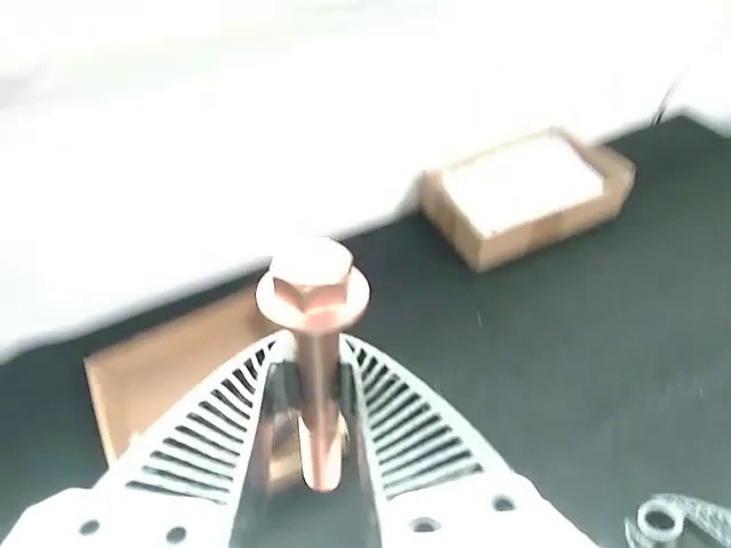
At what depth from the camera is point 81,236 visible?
0.398 meters

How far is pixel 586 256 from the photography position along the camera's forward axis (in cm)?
55.1

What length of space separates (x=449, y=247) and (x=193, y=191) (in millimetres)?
274

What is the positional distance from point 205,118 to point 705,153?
2.084ft

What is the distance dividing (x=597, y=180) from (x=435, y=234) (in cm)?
18.1

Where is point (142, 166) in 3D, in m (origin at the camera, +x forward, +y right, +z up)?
(0.382, -0.164, 0.079)

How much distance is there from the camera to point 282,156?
0.432 metres

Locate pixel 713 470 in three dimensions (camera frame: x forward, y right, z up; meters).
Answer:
(0.398, 0.270, -0.153)

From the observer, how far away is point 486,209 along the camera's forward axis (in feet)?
1.766

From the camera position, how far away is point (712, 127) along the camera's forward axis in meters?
0.717

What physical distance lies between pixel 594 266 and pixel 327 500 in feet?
1.170

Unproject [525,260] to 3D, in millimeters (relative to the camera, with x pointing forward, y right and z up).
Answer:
(547, 171, 13)

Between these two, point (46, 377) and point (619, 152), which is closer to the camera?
point (46, 377)

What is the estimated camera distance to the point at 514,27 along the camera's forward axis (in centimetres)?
45.2

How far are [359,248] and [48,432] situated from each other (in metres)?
0.326

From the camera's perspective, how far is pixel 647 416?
42.9 cm

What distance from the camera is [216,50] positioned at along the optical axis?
350 mm

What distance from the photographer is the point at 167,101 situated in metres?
0.359

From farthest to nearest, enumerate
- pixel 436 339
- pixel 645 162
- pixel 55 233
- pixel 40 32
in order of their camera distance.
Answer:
pixel 645 162 → pixel 436 339 → pixel 55 233 → pixel 40 32

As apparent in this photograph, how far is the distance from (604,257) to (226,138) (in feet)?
1.316

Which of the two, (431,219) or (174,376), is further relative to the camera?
(431,219)

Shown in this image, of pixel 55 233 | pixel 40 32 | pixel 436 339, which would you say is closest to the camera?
pixel 40 32

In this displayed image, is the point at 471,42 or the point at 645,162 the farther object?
the point at 645,162
